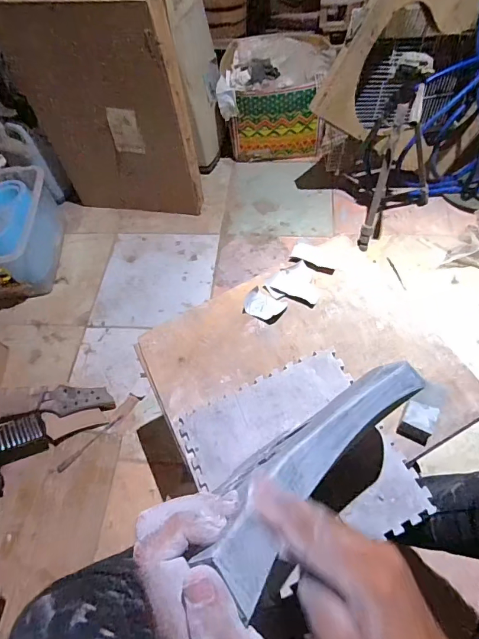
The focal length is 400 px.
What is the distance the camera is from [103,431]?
3.634 ft

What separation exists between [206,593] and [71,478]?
3.352 feet

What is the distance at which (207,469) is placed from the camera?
0.649 meters

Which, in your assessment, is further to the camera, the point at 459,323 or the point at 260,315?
the point at 459,323

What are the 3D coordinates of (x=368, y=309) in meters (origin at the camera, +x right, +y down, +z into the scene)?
(0.248, -0.020, 0.769)

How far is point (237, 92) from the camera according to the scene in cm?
136.3

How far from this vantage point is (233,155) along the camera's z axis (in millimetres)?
1582

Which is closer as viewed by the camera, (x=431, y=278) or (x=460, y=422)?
(x=460, y=422)

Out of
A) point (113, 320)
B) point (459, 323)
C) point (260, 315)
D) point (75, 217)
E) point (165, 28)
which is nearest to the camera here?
point (260, 315)

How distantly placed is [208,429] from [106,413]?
1.795ft

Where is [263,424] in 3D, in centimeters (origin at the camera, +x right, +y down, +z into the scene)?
(4.0, 17.6, 66.9)

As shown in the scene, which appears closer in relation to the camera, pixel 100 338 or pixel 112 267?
pixel 100 338

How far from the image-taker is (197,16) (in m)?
1.265

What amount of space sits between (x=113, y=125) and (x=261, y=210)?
1.866ft

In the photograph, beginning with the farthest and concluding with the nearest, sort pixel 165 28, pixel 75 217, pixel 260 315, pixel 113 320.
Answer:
1. pixel 75 217
2. pixel 113 320
3. pixel 165 28
4. pixel 260 315

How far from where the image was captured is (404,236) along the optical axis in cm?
134.5

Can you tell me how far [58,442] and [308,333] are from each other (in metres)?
0.763

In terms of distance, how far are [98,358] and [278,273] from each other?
696 millimetres

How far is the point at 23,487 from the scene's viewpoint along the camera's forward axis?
3.420ft

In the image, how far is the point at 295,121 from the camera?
56.74 inches

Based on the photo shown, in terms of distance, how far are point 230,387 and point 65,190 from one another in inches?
48.58

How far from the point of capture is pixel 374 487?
604 mm

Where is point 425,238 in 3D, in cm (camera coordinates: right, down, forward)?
(61.6, -26.8, 132.0)
